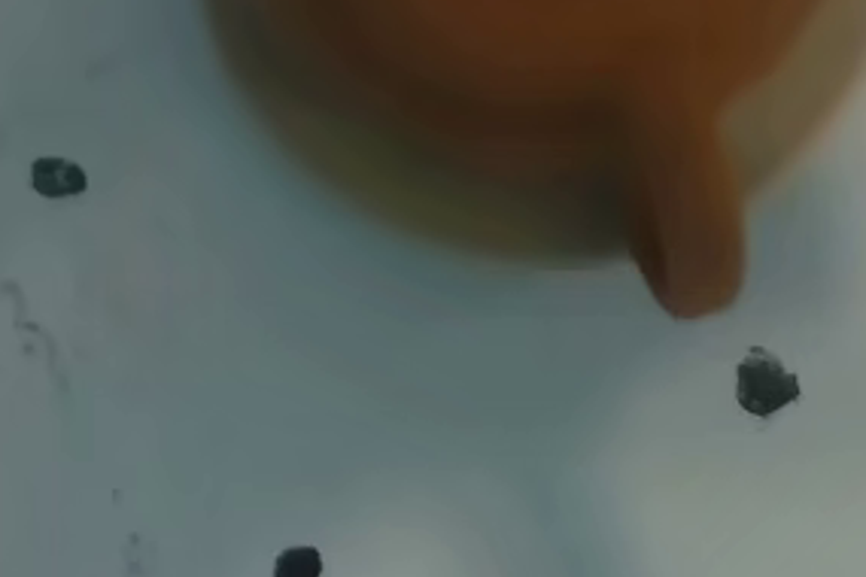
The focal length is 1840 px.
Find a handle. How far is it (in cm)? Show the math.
Pixel: (688, 208)
Endpoints: (680, 90), (692, 318)
Span in pixels = sqrt((692 - 680)^2 + (318 - 90)^2) = 228 px
Actual span ≈ 3.1 cm
Depth = focal length * actual span / span in pixels = 1840 * 3.1 / 228 = 25.0 cm
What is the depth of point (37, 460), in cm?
29.1
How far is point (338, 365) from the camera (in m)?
0.29
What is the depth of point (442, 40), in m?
0.23
